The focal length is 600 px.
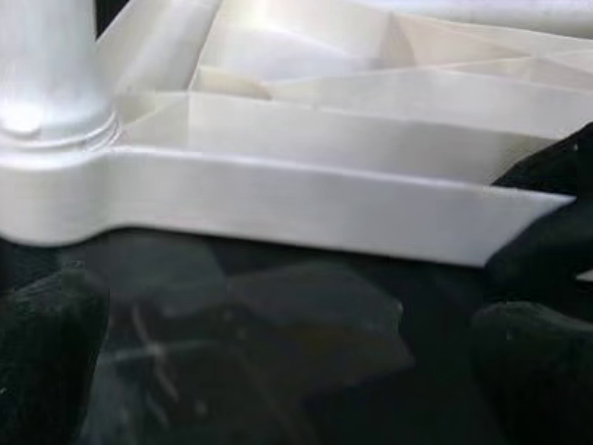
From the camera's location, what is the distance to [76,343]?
81 millimetres

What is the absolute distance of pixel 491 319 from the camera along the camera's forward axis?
0.100 m

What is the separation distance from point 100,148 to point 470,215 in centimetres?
14.4

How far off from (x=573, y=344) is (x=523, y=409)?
0.013 metres

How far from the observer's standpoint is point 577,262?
0.229m

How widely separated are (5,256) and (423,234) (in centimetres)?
15.9

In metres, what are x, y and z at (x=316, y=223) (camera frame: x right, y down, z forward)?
(0.008, 0.000, 0.233)

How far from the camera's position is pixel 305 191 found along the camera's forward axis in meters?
0.228

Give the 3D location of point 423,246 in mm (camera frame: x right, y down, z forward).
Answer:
(50, 10, 241)

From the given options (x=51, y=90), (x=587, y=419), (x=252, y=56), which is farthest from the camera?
(x=252, y=56)

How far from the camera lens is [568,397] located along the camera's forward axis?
0.078 metres

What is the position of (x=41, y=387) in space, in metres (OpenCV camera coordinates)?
(-0.030, 0.020, 0.069)

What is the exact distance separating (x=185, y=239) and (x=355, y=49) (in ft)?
0.854

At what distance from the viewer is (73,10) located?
0.195 m

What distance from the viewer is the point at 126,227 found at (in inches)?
9.11

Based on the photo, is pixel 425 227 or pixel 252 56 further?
pixel 252 56

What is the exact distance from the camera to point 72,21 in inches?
7.73

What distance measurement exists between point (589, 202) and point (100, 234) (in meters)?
0.183

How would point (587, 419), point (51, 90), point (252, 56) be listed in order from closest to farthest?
point (587, 419)
point (51, 90)
point (252, 56)

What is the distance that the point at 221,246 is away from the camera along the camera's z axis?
0.241 m

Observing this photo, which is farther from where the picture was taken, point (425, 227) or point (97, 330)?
point (425, 227)

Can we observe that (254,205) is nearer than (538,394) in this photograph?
No
